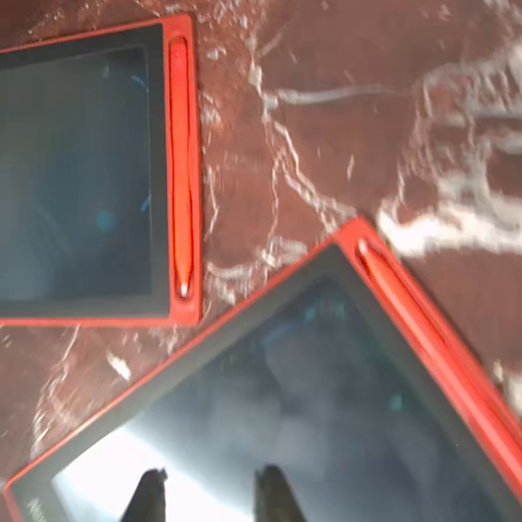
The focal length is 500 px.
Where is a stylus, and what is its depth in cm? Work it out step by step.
Pixel: (178, 59)
Edges: (178, 37), (186, 297)
Apparent size = √((186 - 178)² + (297 - 37)²) = 260 px
Real size ≈ 12.0 cm
Distance = focal length · real size / apparent size = 500 · 12.0 / 260 = 23.1 cm
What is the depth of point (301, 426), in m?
0.216
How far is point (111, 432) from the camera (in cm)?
24.2
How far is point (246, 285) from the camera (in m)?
0.232
